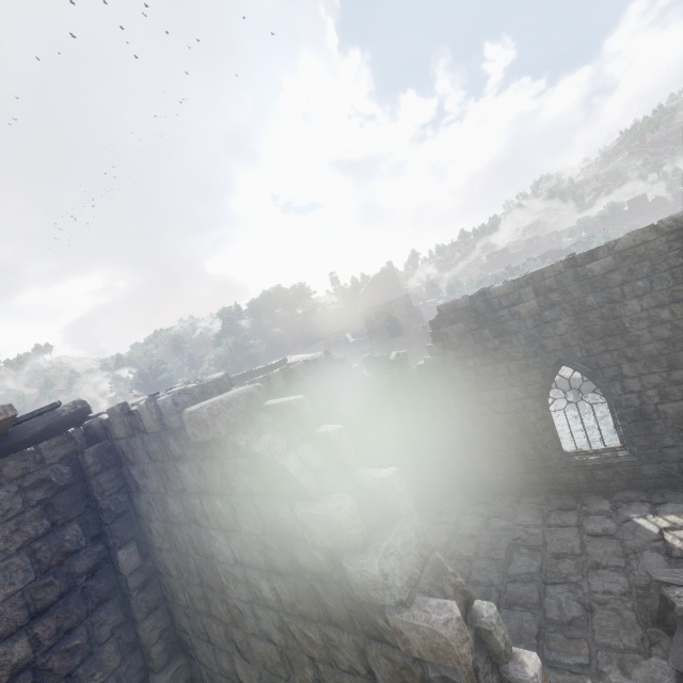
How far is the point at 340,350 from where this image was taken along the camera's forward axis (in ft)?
237

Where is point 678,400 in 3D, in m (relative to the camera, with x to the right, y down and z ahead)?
(8.76, 1.54, 8.88)

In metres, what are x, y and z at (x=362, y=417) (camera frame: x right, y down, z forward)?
(0.66, 2.42, 10.84)

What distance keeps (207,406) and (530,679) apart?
3.43m

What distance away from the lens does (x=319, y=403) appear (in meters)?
9.48

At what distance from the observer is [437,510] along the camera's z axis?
11.9m

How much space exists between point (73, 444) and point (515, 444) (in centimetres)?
1162

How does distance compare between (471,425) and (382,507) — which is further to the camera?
(471,425)

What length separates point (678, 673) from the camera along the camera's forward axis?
5.47 meters

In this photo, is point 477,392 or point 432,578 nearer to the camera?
point 432,578

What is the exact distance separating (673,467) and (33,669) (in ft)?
44.8

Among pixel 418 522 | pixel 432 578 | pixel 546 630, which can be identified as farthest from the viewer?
pixel 546 630

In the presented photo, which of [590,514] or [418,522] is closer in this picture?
[418,522]

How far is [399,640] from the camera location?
2.60 metres

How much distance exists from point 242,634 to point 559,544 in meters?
8.56

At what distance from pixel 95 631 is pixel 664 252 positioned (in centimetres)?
1340

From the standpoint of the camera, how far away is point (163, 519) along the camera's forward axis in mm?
4602

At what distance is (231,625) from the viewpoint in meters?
4.09

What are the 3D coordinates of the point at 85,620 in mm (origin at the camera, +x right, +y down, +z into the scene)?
(-3429, 3744, 4582)

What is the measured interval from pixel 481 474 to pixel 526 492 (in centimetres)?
142

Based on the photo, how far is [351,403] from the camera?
10.6m

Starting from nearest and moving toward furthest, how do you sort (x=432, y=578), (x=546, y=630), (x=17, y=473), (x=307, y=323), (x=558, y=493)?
(x=432, y=578)
(x=17, y=473)
(x=546, y=630)
(x=558, y=493)
(x=307, y=323)

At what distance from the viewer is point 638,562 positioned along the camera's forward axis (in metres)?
7.56
